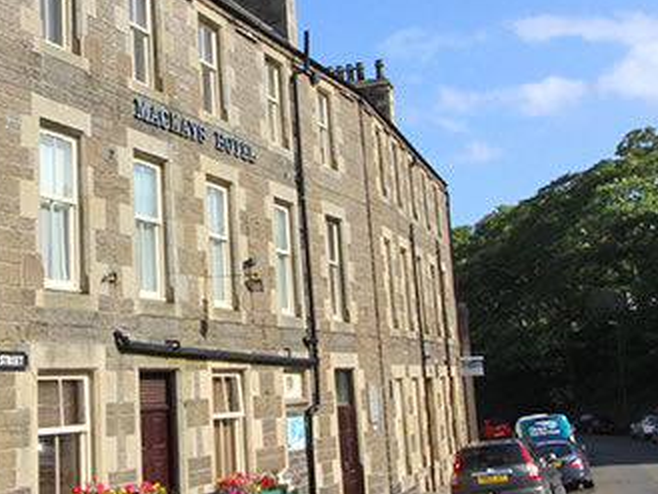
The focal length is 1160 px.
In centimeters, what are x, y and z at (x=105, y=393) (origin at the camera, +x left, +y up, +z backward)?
(328, -212, -1684)

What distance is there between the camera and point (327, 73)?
2849 cm

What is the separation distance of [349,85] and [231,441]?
14439 mm

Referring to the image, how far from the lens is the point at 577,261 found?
7424 cm

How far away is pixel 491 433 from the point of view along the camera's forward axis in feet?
158

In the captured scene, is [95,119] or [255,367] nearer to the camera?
[95,119]

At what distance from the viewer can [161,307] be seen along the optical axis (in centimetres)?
1907

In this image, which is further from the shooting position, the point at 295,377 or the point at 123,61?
the point at 295,377

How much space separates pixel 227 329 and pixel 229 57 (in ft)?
18.0

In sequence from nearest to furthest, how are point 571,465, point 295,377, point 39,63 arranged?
point 39,63
point 295,377
point 571,465

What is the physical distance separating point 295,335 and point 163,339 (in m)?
6.04

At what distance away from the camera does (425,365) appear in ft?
117

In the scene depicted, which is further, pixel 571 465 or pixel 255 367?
pixel 571 465

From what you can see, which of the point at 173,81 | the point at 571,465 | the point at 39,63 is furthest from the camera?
the point at 571,465

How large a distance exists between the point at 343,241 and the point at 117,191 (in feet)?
36.2

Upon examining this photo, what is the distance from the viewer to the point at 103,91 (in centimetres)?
1785

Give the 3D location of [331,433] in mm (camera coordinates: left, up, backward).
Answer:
(69, -3945, -25837)

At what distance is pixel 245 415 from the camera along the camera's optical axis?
21482mm

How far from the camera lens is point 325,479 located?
82.2 ft

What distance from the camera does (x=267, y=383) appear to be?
74.1 feet

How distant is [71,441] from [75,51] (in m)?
5.87

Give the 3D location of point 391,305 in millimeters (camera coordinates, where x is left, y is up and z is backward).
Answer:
(-1538, -1497, -32217)

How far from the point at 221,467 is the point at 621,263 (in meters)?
57.4
